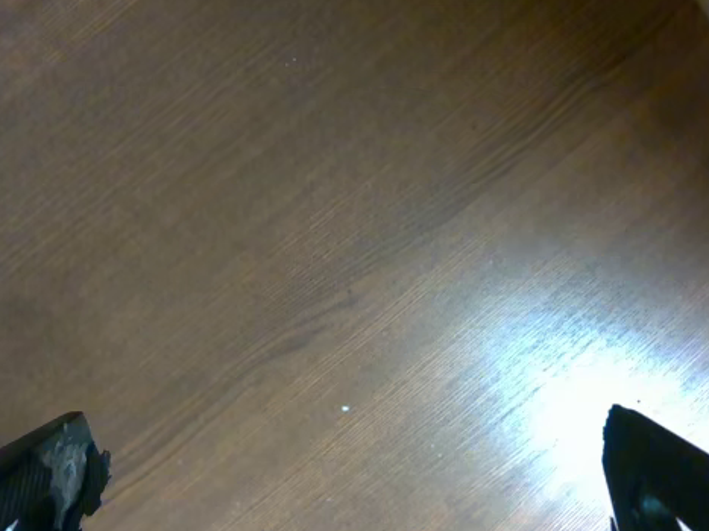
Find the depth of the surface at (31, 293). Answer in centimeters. 34.6
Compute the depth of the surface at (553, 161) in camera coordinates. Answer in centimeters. 40.3
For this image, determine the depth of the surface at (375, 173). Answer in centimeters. 38.1
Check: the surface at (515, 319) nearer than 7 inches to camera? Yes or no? no
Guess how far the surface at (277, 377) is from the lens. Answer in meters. 0.375
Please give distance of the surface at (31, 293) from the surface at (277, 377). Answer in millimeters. 190
